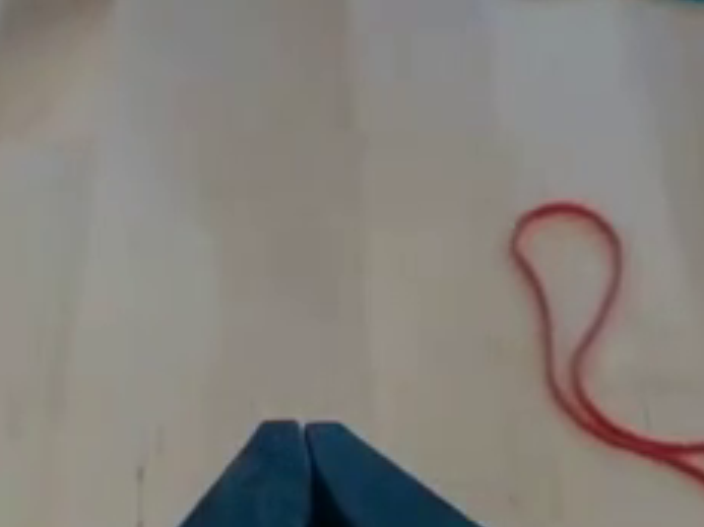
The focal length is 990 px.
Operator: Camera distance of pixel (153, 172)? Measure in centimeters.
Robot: 34.1
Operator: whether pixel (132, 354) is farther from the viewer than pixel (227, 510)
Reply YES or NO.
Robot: YES.
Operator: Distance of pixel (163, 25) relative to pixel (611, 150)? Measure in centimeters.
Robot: 17.2
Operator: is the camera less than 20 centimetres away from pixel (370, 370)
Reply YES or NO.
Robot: NO.
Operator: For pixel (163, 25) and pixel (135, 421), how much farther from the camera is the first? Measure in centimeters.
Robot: 9.6
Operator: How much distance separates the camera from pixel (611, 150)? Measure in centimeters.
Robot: 33.8
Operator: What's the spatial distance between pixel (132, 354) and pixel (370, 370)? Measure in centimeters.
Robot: 7.3
